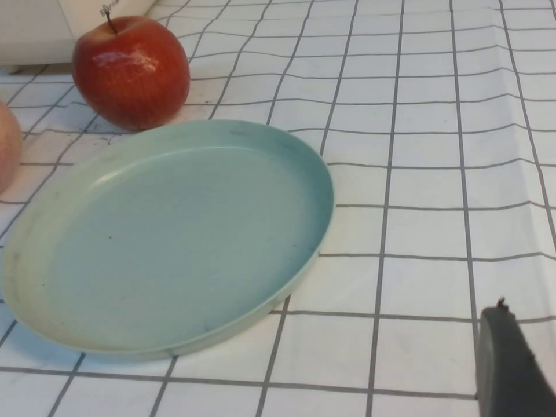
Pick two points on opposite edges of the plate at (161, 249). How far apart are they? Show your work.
True size ≈ 18.2 cm
Edges: (6, 302), (330, 180)
Size in pixels = √((330 - 6)² + (302 - 180)²) = 346 px
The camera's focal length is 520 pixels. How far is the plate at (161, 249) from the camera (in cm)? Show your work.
Depth = focal length × true size / size in pixels = 520 × 18.2 / 346 = 27.4 cm
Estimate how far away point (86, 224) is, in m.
0.32
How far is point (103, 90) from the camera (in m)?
0.36
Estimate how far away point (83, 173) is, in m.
0.34
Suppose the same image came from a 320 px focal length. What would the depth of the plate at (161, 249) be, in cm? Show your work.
Depth = focal length × true size / size in pixels = 320 × 18.2 / 346 = 16.8 cm
